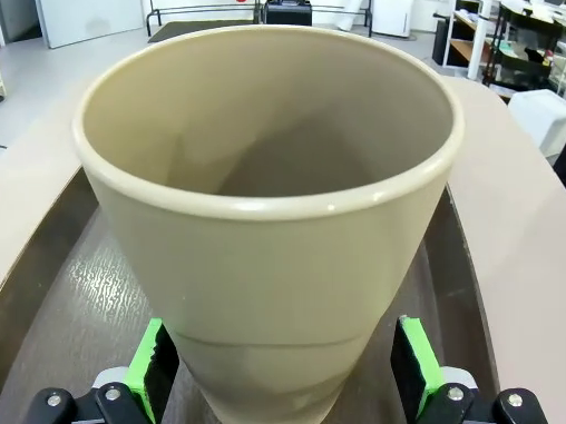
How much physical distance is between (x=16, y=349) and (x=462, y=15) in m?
3.047

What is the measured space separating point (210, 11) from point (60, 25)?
1544 millimetres

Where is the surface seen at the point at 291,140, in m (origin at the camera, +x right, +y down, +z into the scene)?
(0.003, -0.022, 0.125)

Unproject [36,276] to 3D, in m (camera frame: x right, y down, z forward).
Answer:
(-0.164, 0.043, 0.232)

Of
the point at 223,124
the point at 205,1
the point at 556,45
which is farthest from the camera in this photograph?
the point at 205,1

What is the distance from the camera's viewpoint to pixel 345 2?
10.898ft

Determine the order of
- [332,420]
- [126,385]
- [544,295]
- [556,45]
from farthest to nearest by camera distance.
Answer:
[556,45], [544,295], [332,420], [126,385]

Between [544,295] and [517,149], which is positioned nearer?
[544,295]

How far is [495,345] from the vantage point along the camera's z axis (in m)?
0.212

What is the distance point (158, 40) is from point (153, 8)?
21.23 inches

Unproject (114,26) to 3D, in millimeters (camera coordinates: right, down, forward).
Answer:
(-1692, -1880, 3522)

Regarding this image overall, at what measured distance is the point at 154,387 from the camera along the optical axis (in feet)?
0.349

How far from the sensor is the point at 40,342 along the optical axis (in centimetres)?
20.8

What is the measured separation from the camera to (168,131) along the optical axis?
109mm

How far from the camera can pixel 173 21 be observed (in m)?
3.595

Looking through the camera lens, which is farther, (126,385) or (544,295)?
(544,295)

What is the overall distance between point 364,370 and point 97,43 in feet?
13.239

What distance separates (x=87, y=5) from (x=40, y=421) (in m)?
4.256

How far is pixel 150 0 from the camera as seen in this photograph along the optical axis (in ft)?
11.208

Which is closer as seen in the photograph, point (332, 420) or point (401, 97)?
point (401, 97)

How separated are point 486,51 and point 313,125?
269.1 centimetres

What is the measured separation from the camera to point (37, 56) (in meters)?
3.313

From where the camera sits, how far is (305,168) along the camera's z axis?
0.129m
